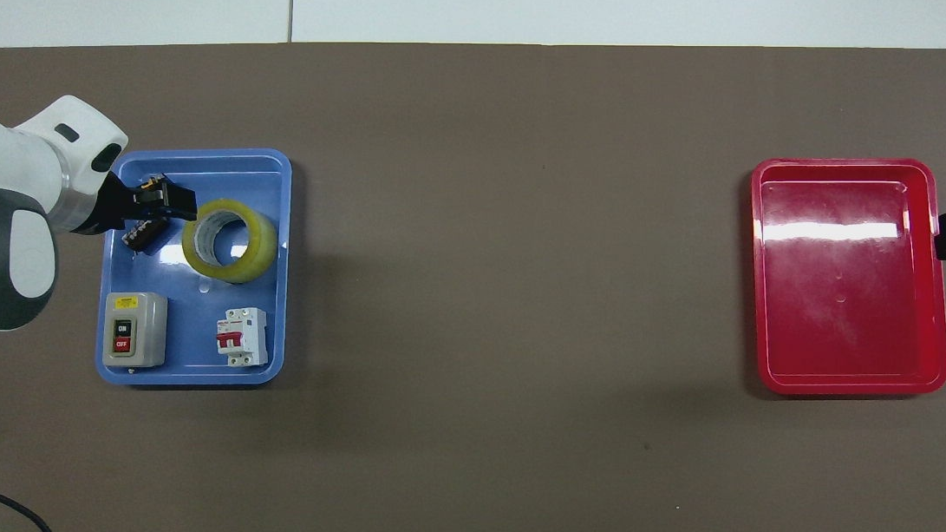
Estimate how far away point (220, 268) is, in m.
0.819
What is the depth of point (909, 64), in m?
0.892
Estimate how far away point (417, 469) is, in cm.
83.6
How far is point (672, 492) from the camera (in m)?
0.829
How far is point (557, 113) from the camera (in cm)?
88.6
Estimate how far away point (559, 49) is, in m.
0.898
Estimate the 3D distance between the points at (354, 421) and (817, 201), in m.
0.741
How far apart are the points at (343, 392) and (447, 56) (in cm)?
51.8
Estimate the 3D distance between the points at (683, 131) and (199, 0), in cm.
76.8
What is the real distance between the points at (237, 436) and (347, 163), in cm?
42.1
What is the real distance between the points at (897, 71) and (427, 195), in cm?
72.9
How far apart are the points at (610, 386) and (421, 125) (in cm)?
47.3
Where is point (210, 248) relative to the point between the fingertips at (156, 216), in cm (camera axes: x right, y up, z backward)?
1.2, -3.2, -10.0
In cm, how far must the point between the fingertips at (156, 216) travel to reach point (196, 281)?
13.6
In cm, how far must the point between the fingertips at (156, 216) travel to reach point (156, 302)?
14.7
